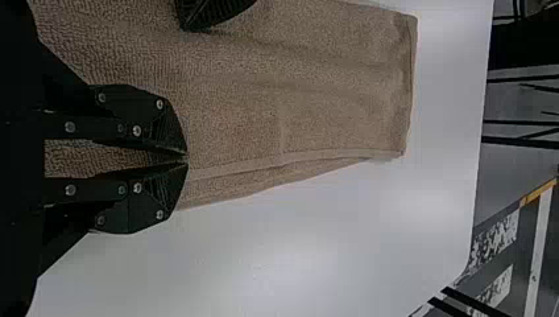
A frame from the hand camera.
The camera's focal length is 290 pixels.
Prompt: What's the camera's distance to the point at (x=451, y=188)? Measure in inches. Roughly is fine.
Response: roughly 19 inches

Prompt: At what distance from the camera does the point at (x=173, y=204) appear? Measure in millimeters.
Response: roughly 184 millimeters

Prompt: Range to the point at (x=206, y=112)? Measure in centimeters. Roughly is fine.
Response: roughly 21 centimeters

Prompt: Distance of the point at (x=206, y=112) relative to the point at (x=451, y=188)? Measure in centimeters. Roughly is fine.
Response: roughly 43 centimeters

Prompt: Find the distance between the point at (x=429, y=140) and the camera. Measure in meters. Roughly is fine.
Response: roughly 0.41 meters

